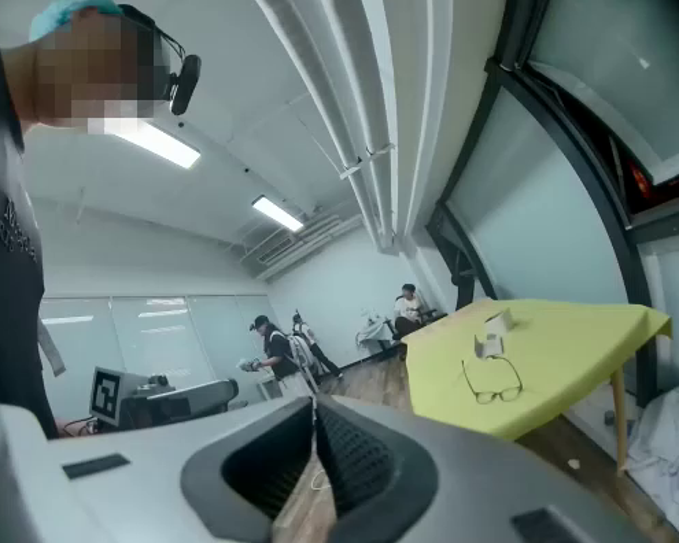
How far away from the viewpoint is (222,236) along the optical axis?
11.344 feet

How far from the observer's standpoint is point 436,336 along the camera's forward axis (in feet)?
4.17

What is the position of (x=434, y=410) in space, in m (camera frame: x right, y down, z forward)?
(0.312, 0.428, 0.546)

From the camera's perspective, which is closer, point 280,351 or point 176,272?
point 280,351

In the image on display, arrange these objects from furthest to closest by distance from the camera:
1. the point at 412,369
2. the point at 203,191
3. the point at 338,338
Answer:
the point at 338,338 > the point at 203,191 > the point at 412,369

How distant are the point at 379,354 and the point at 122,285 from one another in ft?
14.04

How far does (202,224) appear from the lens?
2.90 meters

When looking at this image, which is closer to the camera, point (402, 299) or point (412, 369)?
point (412, 369)

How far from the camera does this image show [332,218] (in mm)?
4071

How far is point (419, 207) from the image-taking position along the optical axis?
2226 millimetres

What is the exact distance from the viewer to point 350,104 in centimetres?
195.8

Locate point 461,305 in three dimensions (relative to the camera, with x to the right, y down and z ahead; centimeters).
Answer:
(134.8, 34.4, 211.8)

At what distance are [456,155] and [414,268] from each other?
98.06 inches

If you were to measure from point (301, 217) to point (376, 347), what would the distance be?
296.5 centimetres

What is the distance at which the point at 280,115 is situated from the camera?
1.93m

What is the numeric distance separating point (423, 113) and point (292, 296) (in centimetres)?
400.1

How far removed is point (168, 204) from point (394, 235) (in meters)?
3.70

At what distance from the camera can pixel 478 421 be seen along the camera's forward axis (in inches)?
15.78

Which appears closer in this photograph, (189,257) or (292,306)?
(189,257)

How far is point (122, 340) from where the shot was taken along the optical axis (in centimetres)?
142.4

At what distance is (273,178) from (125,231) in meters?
2.23

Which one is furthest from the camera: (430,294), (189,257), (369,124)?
(430,294)

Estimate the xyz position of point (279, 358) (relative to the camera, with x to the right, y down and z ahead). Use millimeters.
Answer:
(-688, 1009, 2181)
